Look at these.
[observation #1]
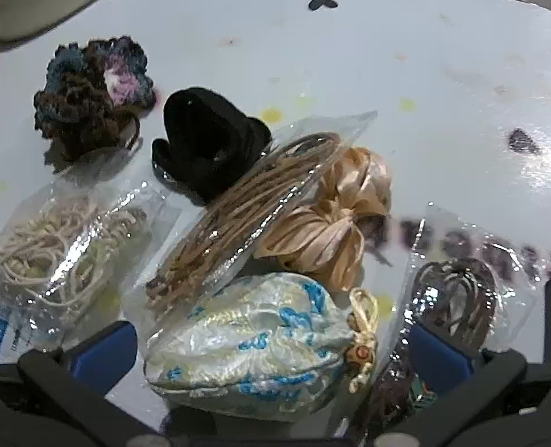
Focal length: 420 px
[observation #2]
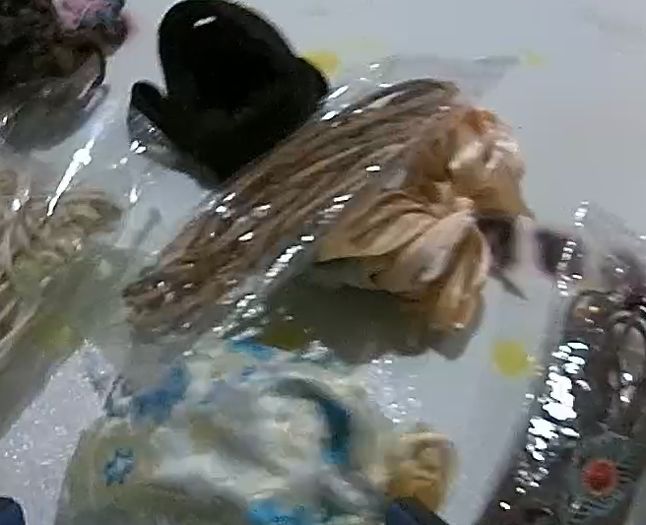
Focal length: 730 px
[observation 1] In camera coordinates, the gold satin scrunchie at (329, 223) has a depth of 20.9 cm.
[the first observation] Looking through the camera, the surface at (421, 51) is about 32.6 cm away.
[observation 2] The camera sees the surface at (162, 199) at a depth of 26.0 cm.
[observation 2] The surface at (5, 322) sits 19.9 cm from the camera.
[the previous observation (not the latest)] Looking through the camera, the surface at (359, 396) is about 19.1 cm away.
